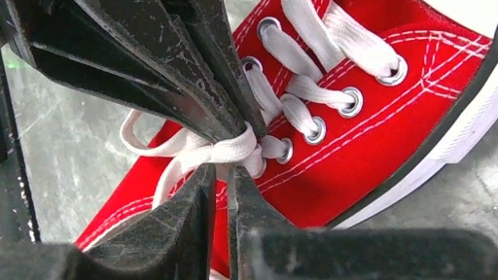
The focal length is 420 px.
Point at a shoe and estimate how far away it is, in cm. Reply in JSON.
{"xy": [389, 39], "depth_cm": 12.7}
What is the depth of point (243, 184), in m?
0.118
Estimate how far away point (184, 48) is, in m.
0.114
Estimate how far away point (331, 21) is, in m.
0.142
